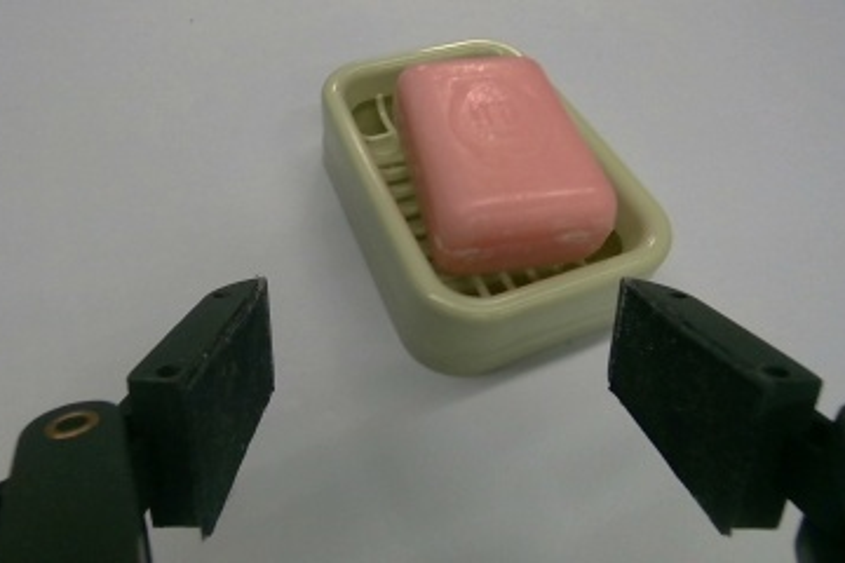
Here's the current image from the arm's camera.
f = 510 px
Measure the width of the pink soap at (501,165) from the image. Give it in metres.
0.052 metres
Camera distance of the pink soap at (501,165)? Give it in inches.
5.7 inches
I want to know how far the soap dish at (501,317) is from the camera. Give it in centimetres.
13.9 centimetres
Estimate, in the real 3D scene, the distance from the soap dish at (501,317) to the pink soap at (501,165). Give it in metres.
0.044 metres
